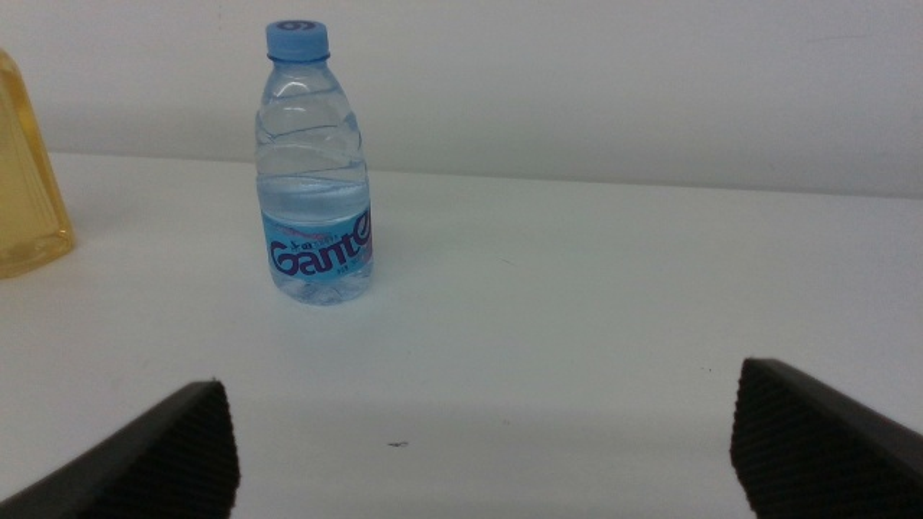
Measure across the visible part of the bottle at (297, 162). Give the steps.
Actual size ≈ 6.1 cm
Edges: (257, 166), (363, 158)
Size in pixels = √((363 − 257)² + (166 − 158)²) = 106 px
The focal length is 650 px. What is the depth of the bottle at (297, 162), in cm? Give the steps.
Distance from the camera = focal length × actual size / size in pixels = 650 × 6.1 / 106 = 37.4 cm
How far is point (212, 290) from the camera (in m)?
0.422
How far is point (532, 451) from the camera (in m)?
0.321
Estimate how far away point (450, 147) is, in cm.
63.7
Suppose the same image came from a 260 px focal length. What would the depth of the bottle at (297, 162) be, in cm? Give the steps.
Distance from the camera = focal length × actual size / size in pixels = 260 × 6.1 / 106 = 15.0 cm
